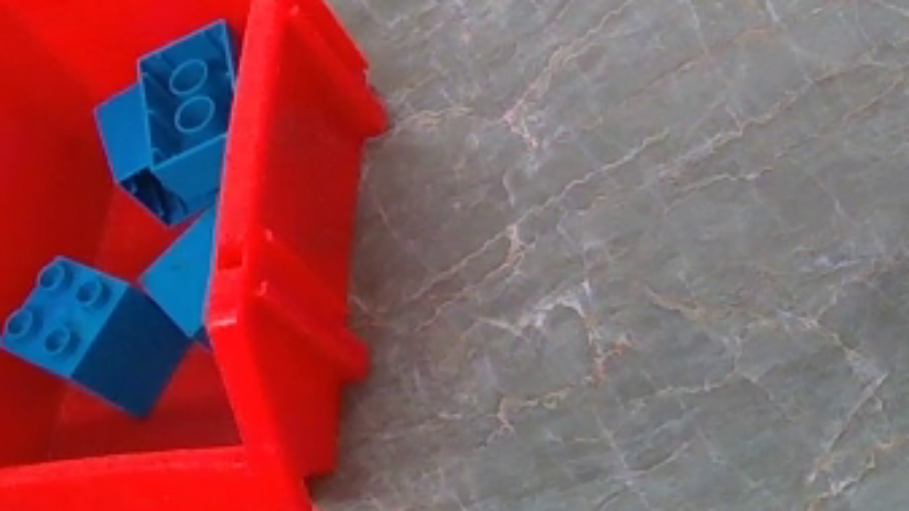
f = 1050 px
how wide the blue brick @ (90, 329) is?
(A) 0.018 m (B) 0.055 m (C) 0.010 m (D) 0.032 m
D
